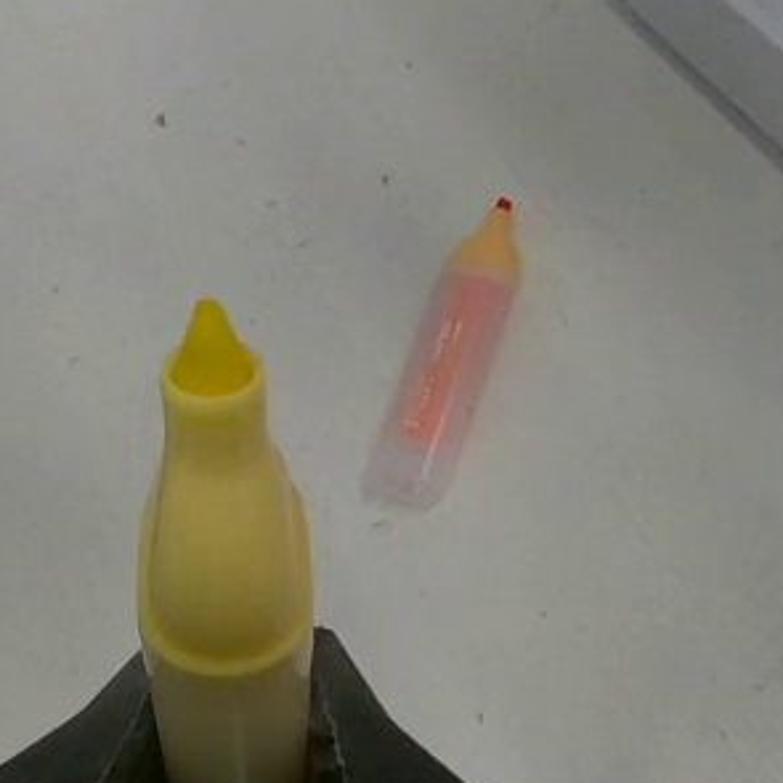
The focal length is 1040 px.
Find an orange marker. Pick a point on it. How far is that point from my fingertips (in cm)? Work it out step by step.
Where the fingertips would meet: pixel (248, 654), depth ≈ 14.9 cm
Orange marker: pixel (412, 468), depth ≈ 31.6 cm
Ahead = object depth − fingertip depth = 31.6 − 14.9 = 16.7 cm
Right of the fingertips ≈ 4.3 cm
Down from the fingertips ≈ -3.8 cm
Distance = √(ahead² + right² + down²) = √(16.7² + 4.3² + (-3.8)²) = 17.7 cm
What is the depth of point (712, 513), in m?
0.287
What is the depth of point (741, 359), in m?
0.296
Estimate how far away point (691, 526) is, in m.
0.288
